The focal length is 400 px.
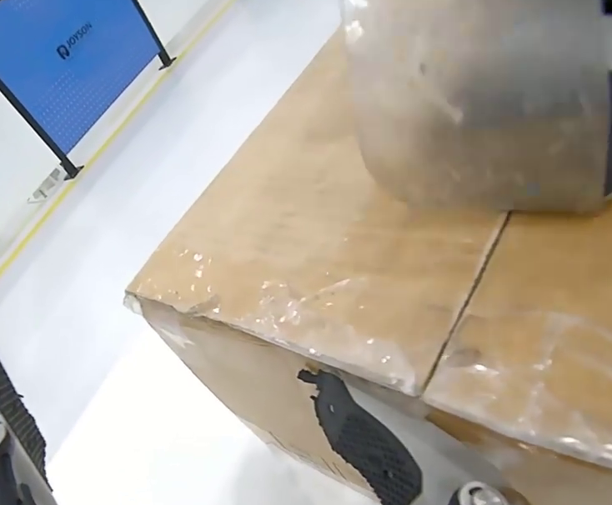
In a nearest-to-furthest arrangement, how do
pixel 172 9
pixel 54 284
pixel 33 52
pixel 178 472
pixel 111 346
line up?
1. pixel 178 472
2. pixel 111 346
3. pixel 54 284
4. pixel 33 52
5. pixel 172 9

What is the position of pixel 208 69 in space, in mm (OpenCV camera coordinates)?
(-699, -1308, 3011)

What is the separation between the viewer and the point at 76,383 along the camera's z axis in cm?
130.9

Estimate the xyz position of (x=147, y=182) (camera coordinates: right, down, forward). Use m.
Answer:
(-0.864, -0.405, 2.187)

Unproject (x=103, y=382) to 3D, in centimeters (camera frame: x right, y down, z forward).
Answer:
(-70.7, 45.5, 126.8)

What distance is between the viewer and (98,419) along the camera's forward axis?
3.797ft

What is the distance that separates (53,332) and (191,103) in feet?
5.813

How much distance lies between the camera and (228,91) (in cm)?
257.7

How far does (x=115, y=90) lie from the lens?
292.5cm

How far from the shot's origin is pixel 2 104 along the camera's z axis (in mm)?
2260

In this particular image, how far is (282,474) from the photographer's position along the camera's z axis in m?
0.903

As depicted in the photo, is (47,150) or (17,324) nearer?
(17,324)

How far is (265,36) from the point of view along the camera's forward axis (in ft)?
9.744

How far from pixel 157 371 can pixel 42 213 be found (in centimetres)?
197.3

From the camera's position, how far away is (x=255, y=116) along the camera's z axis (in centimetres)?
221.8

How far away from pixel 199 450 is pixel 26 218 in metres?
2.412

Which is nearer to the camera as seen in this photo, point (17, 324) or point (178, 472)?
point (178, 472)

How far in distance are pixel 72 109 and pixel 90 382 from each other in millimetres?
2174

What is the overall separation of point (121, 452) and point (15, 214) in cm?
225.0

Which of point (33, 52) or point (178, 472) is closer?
point (178, 472)

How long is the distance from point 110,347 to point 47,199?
71.95 inches

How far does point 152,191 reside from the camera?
2.106 meters

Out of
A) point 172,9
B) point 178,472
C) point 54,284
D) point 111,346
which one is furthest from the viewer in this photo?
point 172,9
